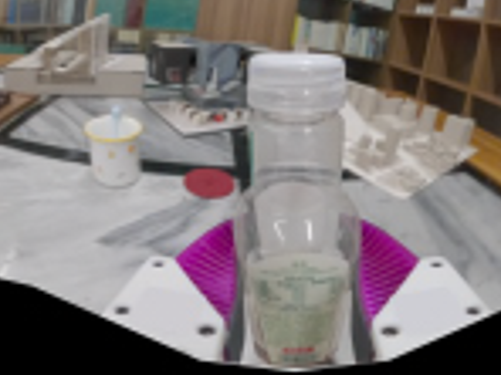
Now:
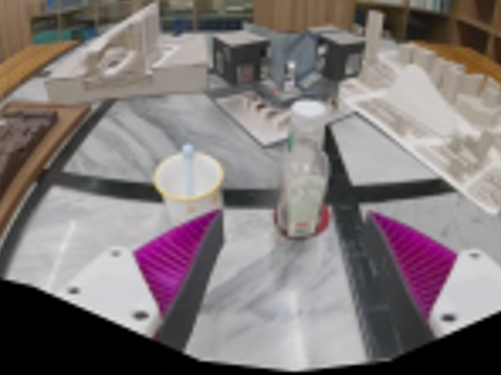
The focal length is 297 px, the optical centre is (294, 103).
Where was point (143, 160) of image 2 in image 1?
[78, 136]
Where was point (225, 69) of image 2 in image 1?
[157, 70]
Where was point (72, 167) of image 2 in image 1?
[17, 134]
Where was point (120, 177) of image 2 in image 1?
[56, 145]
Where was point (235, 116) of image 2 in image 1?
[162, 114]
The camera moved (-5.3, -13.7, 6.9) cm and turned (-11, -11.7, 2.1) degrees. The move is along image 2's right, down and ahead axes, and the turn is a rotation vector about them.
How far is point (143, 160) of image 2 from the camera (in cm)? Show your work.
Match in image 1: (78, 136)
Lens distortion: too large to triangulate
Estimated depth: about 53.5 cm
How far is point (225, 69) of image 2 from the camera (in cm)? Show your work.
Match in image 1: (157, 70)
Lens distortion: too large to triangulate
Estimated depth: about 66.7 cm
